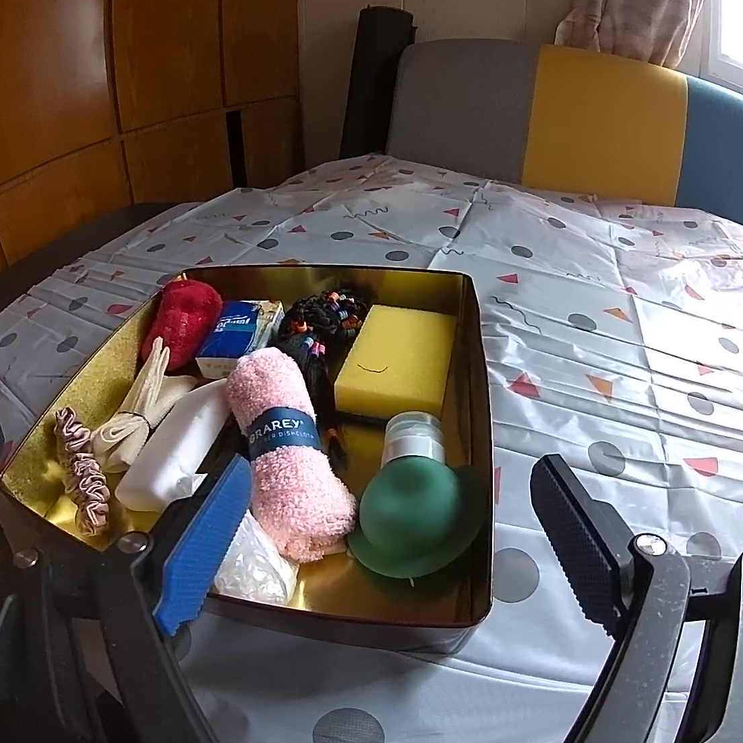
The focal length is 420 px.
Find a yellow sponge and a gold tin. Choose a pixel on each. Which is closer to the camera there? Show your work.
Yellow sponge: at (394, 367), depth ≈ 27.0 cm
Gold tin: at (338, 602), depth ≈ 17.8 cm
Comparison: 17.8 < 27.0
Closer to the camera: gold tin
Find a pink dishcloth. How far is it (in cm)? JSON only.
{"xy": [301, 504], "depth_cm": 18.4}
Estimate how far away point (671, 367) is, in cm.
33.2
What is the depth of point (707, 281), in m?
0.48
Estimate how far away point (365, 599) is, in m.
0.18
